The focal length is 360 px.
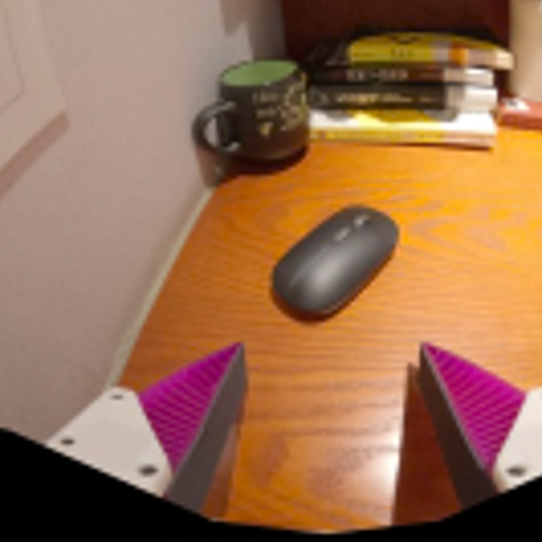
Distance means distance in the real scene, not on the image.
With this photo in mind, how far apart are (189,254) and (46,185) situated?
0.154 meters

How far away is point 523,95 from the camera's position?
1.130ft

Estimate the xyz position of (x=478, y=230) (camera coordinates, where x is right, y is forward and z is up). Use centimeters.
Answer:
(17.3, 26.2, 2.9)

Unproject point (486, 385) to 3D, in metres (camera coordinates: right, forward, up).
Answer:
(0.076, 0.108, -0.045)

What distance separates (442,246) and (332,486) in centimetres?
19.7

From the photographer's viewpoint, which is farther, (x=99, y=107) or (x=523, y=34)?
(x=523, y=34)

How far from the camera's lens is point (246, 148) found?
0.335m

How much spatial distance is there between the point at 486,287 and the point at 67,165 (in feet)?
0.961

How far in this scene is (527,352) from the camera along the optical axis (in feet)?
0.616

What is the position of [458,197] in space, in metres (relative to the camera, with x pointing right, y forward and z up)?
(0.171, 0.290, 0.064)

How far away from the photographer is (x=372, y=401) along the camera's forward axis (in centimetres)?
19.9

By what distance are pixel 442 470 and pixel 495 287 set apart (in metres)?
0.141

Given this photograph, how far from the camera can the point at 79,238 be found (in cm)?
20.1

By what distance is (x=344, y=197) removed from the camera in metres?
0.317

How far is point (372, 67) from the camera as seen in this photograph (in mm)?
350

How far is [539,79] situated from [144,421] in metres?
0.525

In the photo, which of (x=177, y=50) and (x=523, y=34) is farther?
(x=523, y=34)

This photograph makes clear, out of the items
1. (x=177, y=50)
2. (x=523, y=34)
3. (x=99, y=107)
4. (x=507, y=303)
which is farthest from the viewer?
(x=523, y=34)

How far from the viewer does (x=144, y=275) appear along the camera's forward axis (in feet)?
0.901

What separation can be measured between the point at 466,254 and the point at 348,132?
0.194m

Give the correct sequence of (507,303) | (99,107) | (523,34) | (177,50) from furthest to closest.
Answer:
1. (523,34)
2. (177,50)
3. (507,303)
4. (99,107)

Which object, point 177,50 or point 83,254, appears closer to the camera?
point 83,254

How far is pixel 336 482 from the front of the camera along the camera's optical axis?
17.2cm
